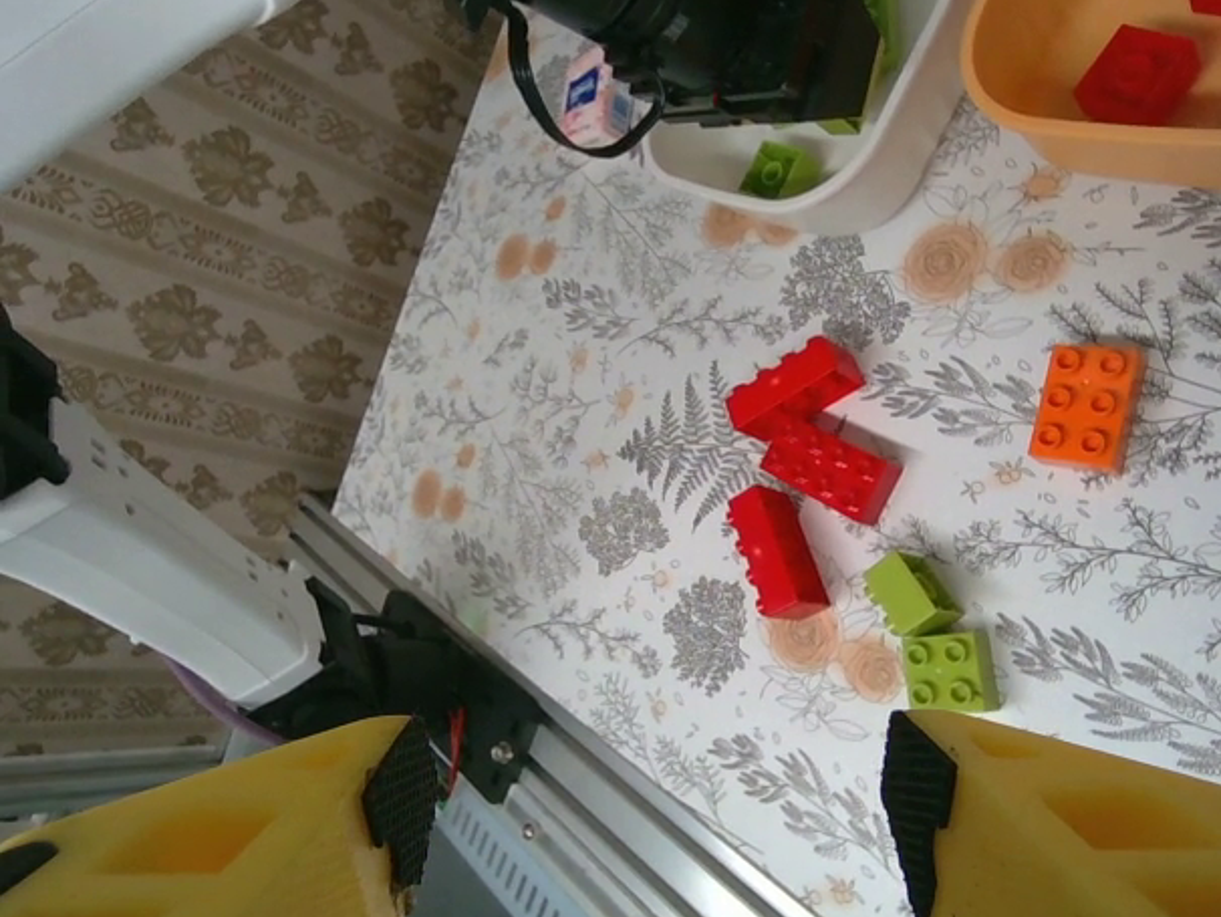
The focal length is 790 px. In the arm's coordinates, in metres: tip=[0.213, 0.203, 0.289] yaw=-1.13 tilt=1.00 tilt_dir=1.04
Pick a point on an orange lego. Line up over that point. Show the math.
Orange lego: at (1095, 381)
Spot straight below the gripper: (1139, 720)
Error right in the picture ≈ 0.012 m (as if seen from straight overhead; perspective puts the point's pixel left of the landing spot)
Error up in the picture ≈ 0.127 m
Picture right, in the arm's axes = (cos(yaw), sin(yaw)) = (cos(-1.13), sin(-1.13)) = (0.427, -0.904)
Picture up, in the arm's axes = (-sin(yaw), cos(yaw)) = (0.904, 0.427)
Move = error right * picture right + error up * picture up = 0.012 * (0.427, -0.904) + 0.127 * (0.904, 0.427) = (0.120, 0.043) m
New position = tip + move = (0.213, 0.203) + (0.120, 0.043) = (0.333, 0.246) m
Length of the move = sqrt(0.120^2 + 0.043^2) = 0.127 m
Lined up already (within 0.02 m)? 0.127 >= 0.02, so no
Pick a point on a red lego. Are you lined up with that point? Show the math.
Red lego: at (1143, 73)
Spot straight below the gripper: (1139, 720)
Error right in the picture ≈ 0.055 m
Error up in the picture ≈ 0.250 m
Picture right, in the arm's axes = (cos(yaw), sin(yaw)) = (cos(-1.13), sin(-1.13)) = (0.427, -0.904)
Picture up, in the arm's axes = (-sin(yaw), cos(yaw)) = (0.904, 0.427)
Move = error right * picture right + error up * picture up = 0.055 * (0.427, -0.904) + 0.250 * (0.904, 0.427) = (0.249, 0.057) m
New position = tip + move = (0.213, 0.203) + (0.249, 0.057) = (0.462, 0.260) m
Length of the move = sqrt(0.249^2 + 0.057^2) = 0.255 m
Lined up (within 0.02 m)? 0.255 >= 0.02, so no
